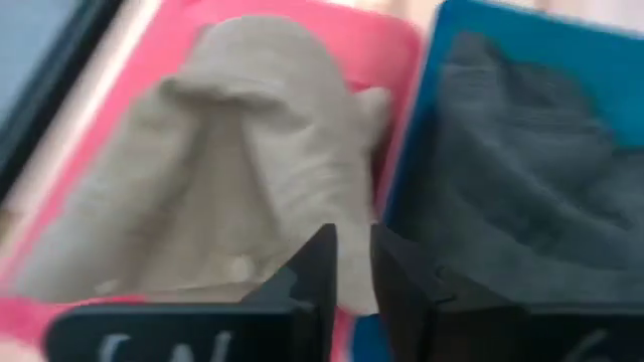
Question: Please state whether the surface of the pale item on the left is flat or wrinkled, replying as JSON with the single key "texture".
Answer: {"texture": "wrinkled"}

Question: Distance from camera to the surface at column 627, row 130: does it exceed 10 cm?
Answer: yes

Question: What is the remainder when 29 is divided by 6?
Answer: The remainder is 5.

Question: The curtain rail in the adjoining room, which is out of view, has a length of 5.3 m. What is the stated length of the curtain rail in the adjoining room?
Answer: The curtain rail in the adjoining room is 5.3 m long.

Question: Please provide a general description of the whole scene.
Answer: Two pieces of fabric lie loosely bunched in adjacent containers, a beige one in a pinkish-red container and a dark grey one in a blue container. The view is from above and somewhat blurred, with black gripper fingers visible at the bottom.

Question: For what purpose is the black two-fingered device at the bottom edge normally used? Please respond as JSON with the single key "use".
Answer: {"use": "grasping and holding objects"}

